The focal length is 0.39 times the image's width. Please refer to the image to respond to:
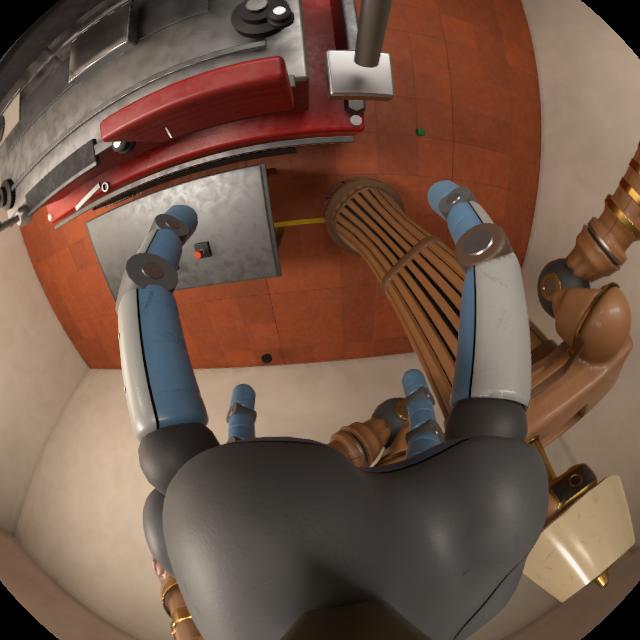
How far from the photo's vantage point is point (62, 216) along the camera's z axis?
3.102 feet

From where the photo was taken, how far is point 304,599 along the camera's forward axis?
0.053ft

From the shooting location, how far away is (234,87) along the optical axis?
28.5cm

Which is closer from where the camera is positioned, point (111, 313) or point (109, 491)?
point (109, 491)

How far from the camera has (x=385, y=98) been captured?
1.206ft

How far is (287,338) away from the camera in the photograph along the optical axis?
262.8 cm

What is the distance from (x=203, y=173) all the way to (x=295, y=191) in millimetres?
780

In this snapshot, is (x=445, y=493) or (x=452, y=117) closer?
(x=445, y=493)

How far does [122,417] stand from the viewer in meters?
2.201

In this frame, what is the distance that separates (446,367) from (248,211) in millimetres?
1067

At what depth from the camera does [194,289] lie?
2.224m

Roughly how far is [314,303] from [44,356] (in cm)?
399.5

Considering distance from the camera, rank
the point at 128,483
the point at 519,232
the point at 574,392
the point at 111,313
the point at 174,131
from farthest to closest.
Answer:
the point at 111,313, the point at 519,232, the point at 128,483, the point at 174,131, the point at 574,392

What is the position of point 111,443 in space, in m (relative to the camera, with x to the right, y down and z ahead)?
(-2.389, 1.415, 1.888)

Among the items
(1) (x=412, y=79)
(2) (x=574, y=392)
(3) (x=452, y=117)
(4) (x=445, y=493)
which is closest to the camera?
(4) (x=445, y=493)

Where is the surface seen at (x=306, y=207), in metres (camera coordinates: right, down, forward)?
(-0.108, -0.900, 1.852)

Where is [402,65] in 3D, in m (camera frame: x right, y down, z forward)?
(0.639, -1.972, 1.122)

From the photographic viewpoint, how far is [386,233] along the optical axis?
1.321 meters

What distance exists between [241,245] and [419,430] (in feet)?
4.041

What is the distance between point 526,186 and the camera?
1643mm

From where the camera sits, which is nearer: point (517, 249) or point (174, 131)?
point (174, 131)

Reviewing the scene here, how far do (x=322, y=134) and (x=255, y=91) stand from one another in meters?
0.841

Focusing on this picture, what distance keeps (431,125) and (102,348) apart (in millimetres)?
4681
